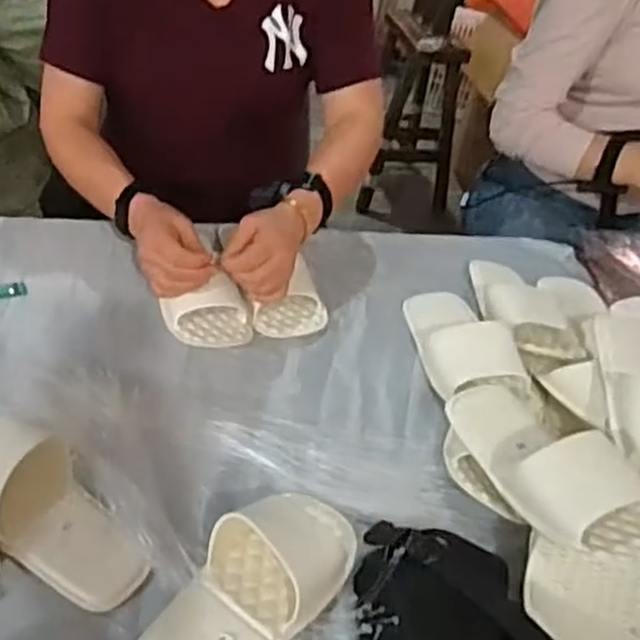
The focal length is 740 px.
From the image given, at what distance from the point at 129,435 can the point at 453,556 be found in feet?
0.989

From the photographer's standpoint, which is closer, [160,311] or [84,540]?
[84,540]

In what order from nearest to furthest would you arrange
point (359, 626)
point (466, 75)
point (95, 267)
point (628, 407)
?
point (359, 626)
point (628, 407)
point (95, 267)
point (466, 75)

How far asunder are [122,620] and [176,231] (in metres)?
0.406

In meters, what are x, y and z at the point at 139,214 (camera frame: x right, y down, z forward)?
(-0.208, -0.121, 0.829)

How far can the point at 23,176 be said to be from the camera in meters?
1.650

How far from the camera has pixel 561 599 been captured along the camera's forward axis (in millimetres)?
636

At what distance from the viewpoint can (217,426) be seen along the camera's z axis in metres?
0.728

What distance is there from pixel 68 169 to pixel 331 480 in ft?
1.729

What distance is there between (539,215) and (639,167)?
0.206 m

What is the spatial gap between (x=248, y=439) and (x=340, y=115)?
1.581ft

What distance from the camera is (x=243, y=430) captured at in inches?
28.94

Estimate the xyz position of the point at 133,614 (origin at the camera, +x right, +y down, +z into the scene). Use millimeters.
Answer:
(-150, 235, 571)

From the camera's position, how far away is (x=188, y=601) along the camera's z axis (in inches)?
22.31

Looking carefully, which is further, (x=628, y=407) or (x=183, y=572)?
(x=628, y=407)

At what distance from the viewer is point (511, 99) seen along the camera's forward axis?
123.0 cm

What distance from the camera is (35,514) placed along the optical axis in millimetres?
602

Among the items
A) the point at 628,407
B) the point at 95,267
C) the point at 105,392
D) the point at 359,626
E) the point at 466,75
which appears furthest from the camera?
the point at 466,75

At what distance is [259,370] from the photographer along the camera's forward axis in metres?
0.808

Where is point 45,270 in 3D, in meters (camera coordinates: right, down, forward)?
(-0.342, -0.062, 0.880)

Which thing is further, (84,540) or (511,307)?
(511,307)

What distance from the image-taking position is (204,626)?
0.552 metres

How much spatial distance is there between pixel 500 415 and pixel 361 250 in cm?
37.7
